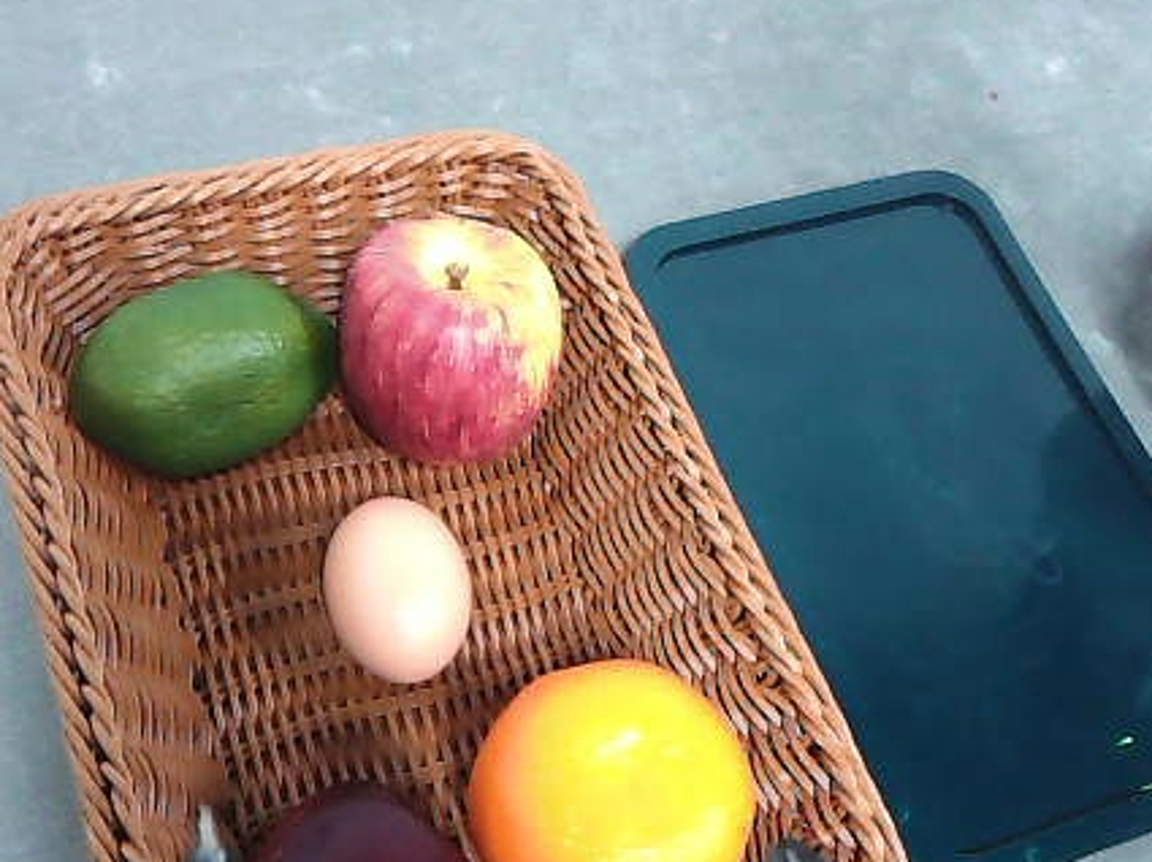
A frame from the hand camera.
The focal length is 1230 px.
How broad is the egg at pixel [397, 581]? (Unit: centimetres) 4 centimetres, roughly.
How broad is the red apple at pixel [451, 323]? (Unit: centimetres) 7 centimetres, roughly.
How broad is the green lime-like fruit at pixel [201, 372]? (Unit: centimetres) 5 centimetres, roughly.
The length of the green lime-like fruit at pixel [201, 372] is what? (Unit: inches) Approximately 3 inches.
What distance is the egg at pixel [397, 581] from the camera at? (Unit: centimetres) The depth is 36 centimetres.
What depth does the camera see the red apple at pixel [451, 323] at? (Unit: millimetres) I'd say 362 millimetres.
